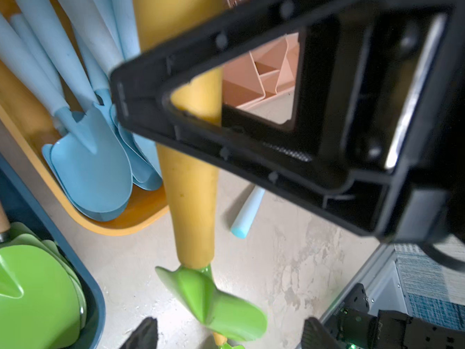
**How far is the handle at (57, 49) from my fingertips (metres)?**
About 0.268 metres straight-line.

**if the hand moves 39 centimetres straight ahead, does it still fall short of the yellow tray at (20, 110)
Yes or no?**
no

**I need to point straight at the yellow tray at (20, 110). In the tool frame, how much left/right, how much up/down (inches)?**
Go 8.1 inches to the left and 2.2 inches up.

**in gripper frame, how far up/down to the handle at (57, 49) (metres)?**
In the gripper frame, the vertical correction needed to align with the handle at (57, 49) is 0.103 metres up.

